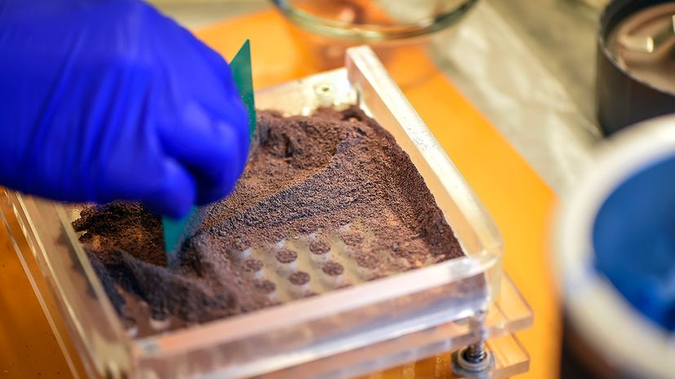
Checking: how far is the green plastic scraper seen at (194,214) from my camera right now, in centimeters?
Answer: 47.5 cm
